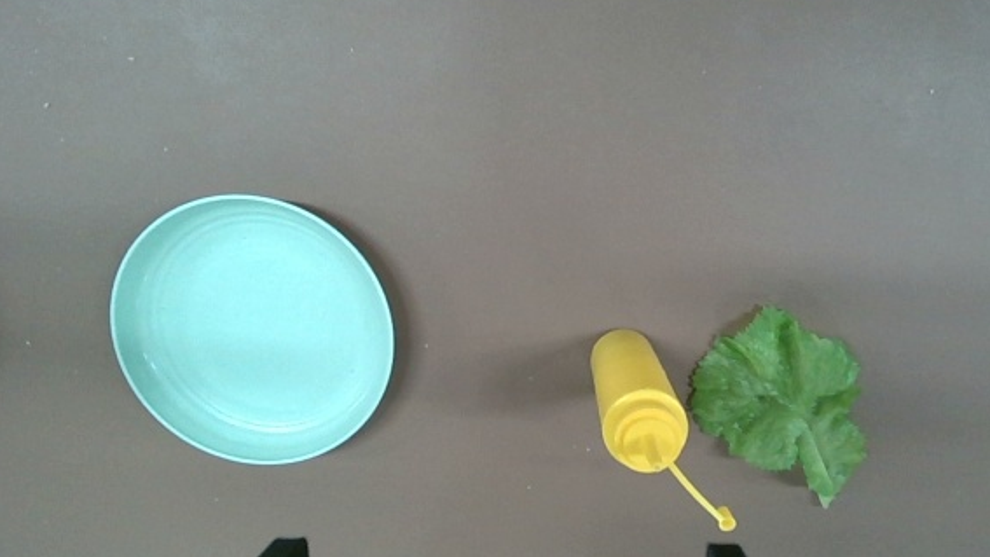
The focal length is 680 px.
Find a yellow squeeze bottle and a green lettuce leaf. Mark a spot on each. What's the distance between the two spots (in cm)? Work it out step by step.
Yellow squeeze bottle: at (645, 423), depth ≈ 36.2 cm
Green lettuce leaf: at (776, 388), depth ≈ 50.4 cm
Gap in the image plane ≈ 11.6 cm
Depth gap = 50.4 − 36.2 = 14.2 cm
Straight-line distance = √(gap in the image plane² + depth gap²) = √(11.6² + 14.2²) = 18.3 cm
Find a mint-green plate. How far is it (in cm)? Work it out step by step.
Pixel: (252, 327)
Opposite edges: (150, 227), (355, 432)
Apparent size = √((355 − 150)² + (432 − 227)²) = 290 px
Actual size ≈ 19.8 cm
Depth = focal length × actual size ÷ apparent size = 680 × 19.8 ÷ 290 = 46.4 cm
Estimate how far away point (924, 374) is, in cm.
51.3
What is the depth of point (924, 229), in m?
0.484
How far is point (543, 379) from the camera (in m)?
0.510
